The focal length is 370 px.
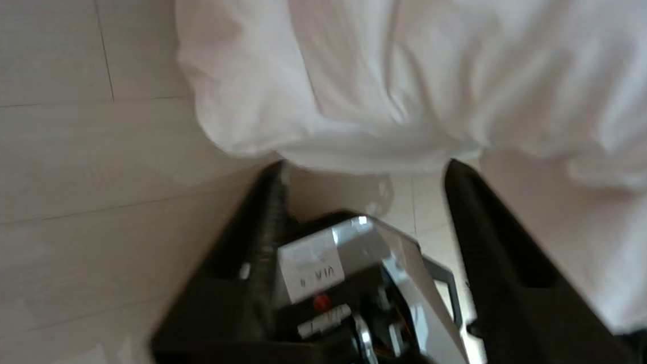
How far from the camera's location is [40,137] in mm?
622

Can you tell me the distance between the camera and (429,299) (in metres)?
0.686

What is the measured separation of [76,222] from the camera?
659 millimetres

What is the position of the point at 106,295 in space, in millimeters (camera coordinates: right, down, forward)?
(-407, 213, 699)

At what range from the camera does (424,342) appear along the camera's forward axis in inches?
26.62

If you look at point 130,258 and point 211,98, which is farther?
point 130,258

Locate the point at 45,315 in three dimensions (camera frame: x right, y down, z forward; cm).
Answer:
(-49.4, 23.9, 66.4)

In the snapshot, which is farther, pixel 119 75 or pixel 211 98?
pixel 119 75

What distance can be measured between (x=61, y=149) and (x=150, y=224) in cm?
19.4

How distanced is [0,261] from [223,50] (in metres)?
0.636

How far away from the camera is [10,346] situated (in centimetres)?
65.1

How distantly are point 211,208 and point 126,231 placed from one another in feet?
0.525

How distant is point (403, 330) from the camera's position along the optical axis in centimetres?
69.0

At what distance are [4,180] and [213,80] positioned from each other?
1.857 ft

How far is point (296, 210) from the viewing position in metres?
0.843

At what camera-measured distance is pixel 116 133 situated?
66.9 cm

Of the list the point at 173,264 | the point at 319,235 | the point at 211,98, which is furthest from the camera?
the point at 173,264

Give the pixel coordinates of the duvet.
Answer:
(422, 62)
